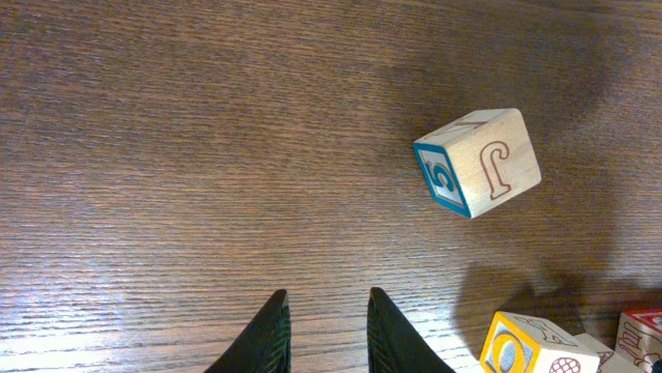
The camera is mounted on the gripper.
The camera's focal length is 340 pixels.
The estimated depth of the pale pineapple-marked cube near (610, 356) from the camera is 159 mm.
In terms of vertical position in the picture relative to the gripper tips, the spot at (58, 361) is further down.
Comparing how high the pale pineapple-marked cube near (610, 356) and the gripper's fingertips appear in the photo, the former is lower.
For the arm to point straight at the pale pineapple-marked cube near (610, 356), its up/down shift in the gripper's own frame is 71 mm down.
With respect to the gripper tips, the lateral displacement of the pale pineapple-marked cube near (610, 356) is 134 mm to the right.
